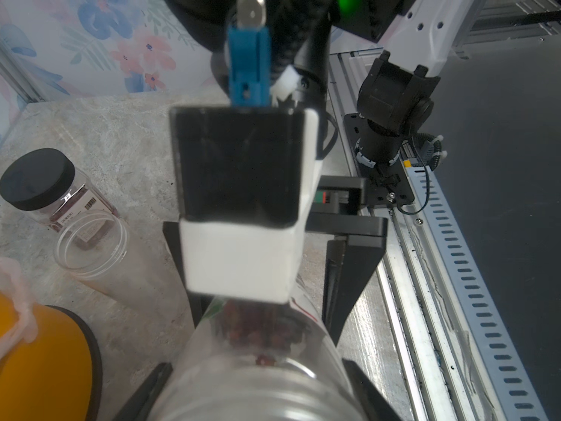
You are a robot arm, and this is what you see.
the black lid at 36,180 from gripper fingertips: 37.1 cm
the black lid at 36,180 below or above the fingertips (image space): above
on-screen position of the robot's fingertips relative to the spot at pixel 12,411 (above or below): above
